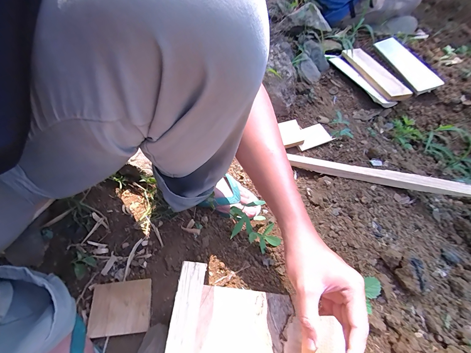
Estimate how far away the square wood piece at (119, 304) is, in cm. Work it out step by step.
Edge pixels: (90, 309), (150, 309)
Real size ≈ 10.3 cm
Apparent size = 150 - 90 = 60 px
Focal length ≈ 240 px
Depth = focal length × real size / apparent size = 240 × 10.3 / 60 = 41.2 cm
